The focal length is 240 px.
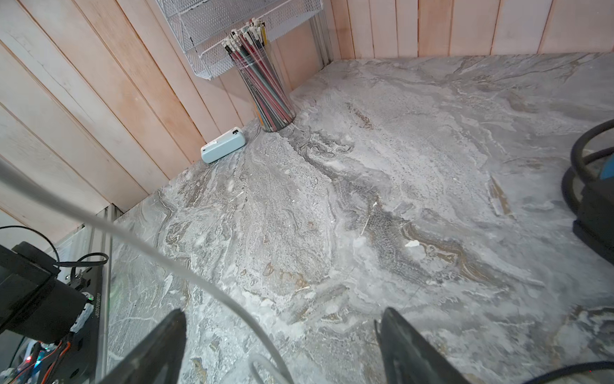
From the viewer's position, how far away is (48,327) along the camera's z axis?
0.860ft

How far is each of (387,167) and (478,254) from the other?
0.459 feet

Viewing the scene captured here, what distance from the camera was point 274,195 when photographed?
365 millimetres

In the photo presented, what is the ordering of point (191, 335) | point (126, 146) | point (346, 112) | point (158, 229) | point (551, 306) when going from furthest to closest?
point (126, 146), point (346, 112), point (158, 229), point (191, 335), point (551, 306)

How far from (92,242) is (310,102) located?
55.4 cm

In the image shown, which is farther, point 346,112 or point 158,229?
point 346,112

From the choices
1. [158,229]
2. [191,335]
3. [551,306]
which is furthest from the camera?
[158,229]

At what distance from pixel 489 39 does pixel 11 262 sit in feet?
2.510

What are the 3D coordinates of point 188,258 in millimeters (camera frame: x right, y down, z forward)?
(-173, 91, 327)

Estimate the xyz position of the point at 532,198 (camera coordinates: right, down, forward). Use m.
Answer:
(0.206, 0.005, 0.243)

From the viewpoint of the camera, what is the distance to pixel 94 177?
507mm

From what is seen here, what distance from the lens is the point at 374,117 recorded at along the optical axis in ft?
1.381

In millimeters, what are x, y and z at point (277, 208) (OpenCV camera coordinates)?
(-46, 22, 341)

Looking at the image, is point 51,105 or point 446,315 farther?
point 51,105

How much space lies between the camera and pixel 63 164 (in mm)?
463

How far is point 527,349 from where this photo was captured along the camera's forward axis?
0.572 ft

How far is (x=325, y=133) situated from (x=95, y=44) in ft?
1.645

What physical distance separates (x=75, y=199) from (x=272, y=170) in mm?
494

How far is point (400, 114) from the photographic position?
402mm

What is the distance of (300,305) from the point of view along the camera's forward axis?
0.771 feet

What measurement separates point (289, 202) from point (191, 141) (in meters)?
0.424

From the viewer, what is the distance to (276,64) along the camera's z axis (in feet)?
1.492

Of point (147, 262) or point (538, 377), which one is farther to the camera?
point (147, 262)
